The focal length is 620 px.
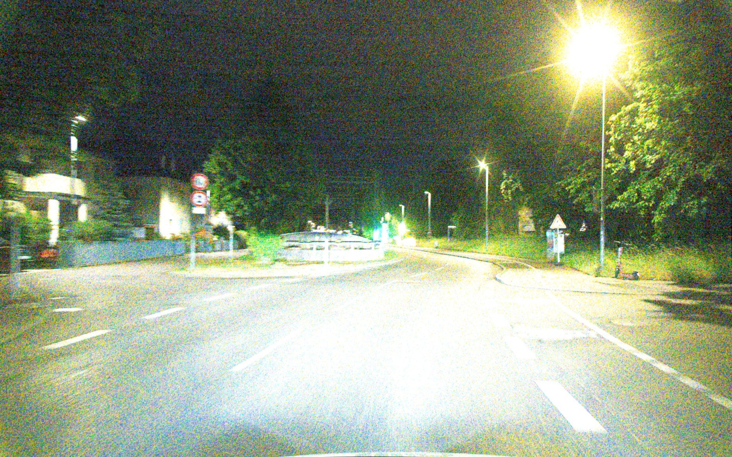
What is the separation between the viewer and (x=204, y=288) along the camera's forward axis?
1765 centimetres

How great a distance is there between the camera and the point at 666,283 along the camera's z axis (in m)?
19.0

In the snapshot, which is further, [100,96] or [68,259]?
[68,259]

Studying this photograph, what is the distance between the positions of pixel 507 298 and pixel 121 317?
922 centimetres

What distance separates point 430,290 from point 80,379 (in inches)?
496

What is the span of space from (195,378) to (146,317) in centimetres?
564

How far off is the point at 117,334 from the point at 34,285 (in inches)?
437

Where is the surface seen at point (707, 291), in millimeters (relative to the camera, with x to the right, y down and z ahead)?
(8960, 1703, 16459)

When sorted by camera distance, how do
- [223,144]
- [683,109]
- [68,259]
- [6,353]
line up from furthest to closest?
1. [223,144]
2. [68,259]
3. [683,109]
4. [6,353]

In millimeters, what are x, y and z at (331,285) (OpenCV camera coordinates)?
(-1299, 1832, 19616)

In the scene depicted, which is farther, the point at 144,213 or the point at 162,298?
the point at 144,213

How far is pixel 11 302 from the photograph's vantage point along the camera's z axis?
1382cm

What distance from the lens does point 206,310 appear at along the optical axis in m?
12.5

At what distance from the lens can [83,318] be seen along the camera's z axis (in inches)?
454

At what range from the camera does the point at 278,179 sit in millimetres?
26715

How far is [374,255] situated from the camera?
35.8 metres

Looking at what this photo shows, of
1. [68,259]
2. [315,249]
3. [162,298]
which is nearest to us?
[162,298]

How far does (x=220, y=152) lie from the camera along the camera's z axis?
88.7ft

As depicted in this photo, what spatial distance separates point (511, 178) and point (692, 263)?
35.5 metres

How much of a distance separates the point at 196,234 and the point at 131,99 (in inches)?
1964

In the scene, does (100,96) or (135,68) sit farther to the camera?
(135,68)

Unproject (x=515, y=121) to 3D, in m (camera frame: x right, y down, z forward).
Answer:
(12.78, -8.76, 54.92)

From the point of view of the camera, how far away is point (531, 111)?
177ft
